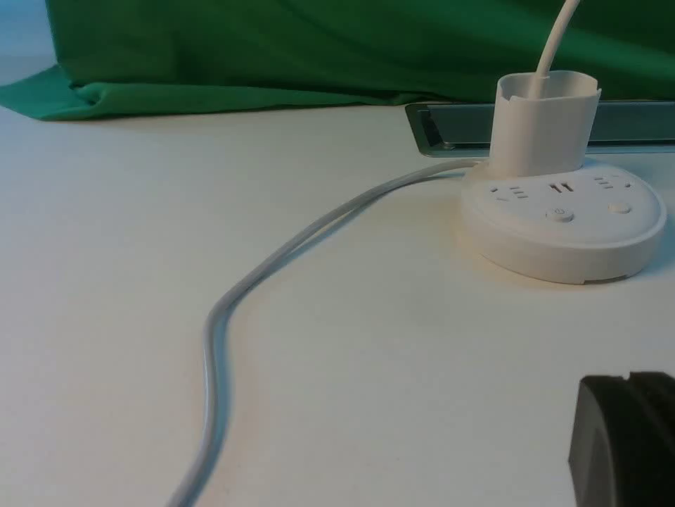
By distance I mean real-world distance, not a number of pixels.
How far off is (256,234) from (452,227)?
13.4 centimetres

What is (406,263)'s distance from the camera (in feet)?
1.32

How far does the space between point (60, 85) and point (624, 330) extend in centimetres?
58.2

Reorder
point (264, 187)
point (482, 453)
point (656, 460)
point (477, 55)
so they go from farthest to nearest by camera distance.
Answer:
point (477, 55)
point (264, 187)
point (482, 453)
point (656, 460)

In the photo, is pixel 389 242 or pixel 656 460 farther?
pixel 389 242

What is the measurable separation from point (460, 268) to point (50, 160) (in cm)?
34.9

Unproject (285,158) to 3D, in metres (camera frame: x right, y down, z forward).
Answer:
(-0.042, -0.078, 0.528)

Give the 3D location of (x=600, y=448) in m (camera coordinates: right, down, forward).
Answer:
(0.042, 0.031, 0.098)

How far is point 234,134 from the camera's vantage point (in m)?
0.57

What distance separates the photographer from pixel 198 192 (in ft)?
1.59

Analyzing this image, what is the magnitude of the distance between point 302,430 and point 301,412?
0.42 inches

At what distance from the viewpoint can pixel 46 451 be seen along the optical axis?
297 mm

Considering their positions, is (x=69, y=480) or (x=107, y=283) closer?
(x=69, y=480)

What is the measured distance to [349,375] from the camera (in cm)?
32.5

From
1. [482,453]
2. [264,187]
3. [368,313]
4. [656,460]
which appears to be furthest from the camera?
[264,187]

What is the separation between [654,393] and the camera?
0.337ft

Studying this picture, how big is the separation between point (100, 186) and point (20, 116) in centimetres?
17.6

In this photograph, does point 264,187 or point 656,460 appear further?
point 264,187

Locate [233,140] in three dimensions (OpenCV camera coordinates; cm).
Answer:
(-8.9, -9.7, 55.6)

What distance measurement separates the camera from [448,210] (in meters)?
0.45

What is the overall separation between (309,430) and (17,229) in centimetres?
27.3

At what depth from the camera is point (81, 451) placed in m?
0.30

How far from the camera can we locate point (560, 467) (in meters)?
0.27
